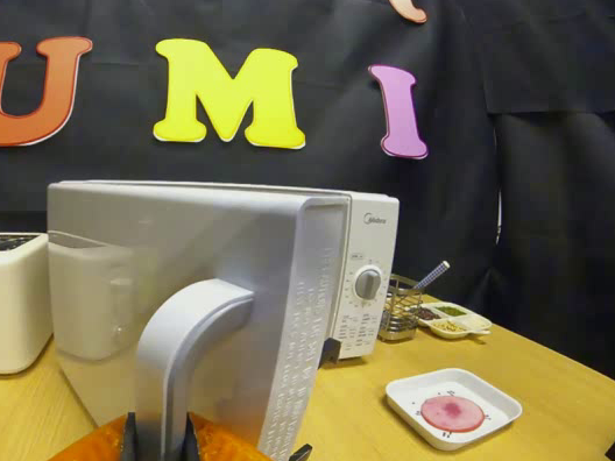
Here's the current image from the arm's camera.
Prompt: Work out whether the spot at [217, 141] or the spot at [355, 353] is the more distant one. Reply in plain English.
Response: Out of the spot at [217, 141] and the spot at [355, 353], the one further from the camera is the spot at [217, 141].

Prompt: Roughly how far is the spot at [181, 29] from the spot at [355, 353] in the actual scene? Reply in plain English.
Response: A string stretched from the spot at [181, 29] to the spot at [355, 353] would measure 86.6 centimetres.

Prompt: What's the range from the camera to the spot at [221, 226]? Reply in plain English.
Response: The spot at [221, 226] appears at a camera distance of 12.8 centimetres.

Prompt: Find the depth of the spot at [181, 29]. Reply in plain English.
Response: Relative to the camera, the spot at [181, 29] sits at a depth of 75.7 centimetres.

